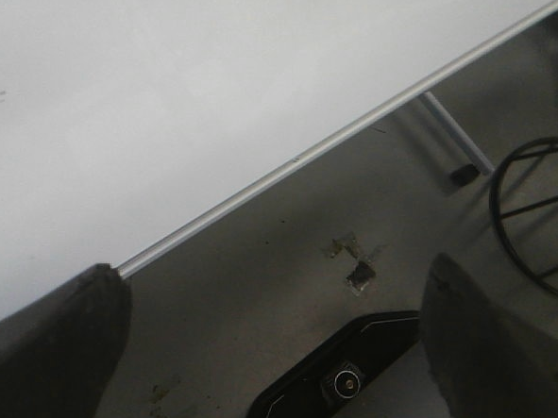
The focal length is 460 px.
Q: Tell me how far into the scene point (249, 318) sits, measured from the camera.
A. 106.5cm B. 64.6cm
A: A
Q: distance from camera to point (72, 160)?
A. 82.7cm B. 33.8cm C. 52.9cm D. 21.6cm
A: B
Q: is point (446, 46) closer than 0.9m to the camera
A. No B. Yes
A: B
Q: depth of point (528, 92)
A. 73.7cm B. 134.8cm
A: B
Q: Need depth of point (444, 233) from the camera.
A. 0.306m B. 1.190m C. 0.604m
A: B
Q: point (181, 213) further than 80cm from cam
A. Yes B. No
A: B
